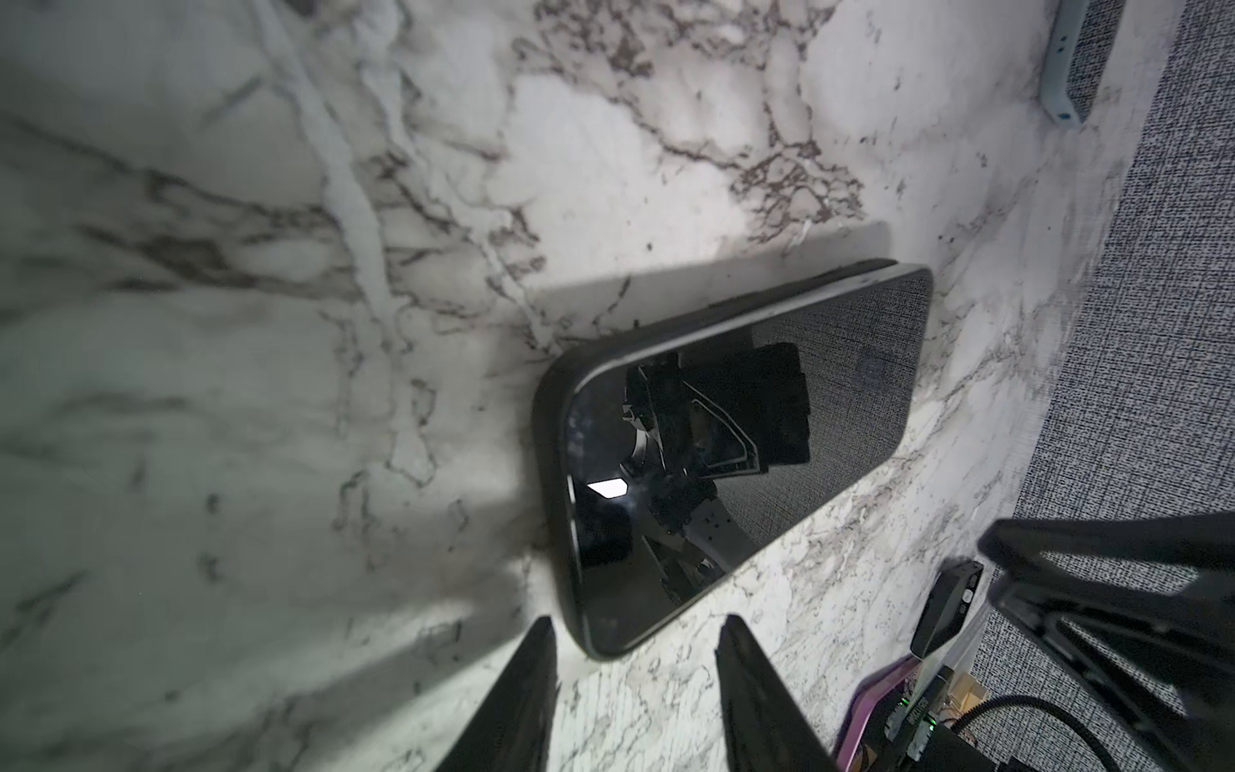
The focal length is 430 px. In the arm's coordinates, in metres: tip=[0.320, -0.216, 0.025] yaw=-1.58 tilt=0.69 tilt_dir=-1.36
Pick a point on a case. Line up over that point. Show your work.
Case: pixel (544, 428)
Where the gripper would land: (611, 624)
Error right in the image ≈ -0.011 m
Error up in the image ≈ 0.047 m
Image right, in the arm's axes = (cos(yaw), sin(yaw)) = (cos(-1.58), sin(-1.58)) = (-0.009, -1.000)
Image up, in the arm's axes = (-sin(yaw), cos(yaw)) = (1.000, -0.009)
Move = error right * image right + error up * image up = -0.011 * (-0.009, -1.000) + 0.047 * (1.000, -0.009) = (0.047, 0.011) m
New position = tip + move = (0.320, -0.216) + (0.047, 0.011) = (0.367, -0.205) m
Length of the move = sqrt(0.047^2 + 0.011^2) = 0.048 m
Lined up before the move (within 0.02 m)? 0.048 >= 0.02, so no
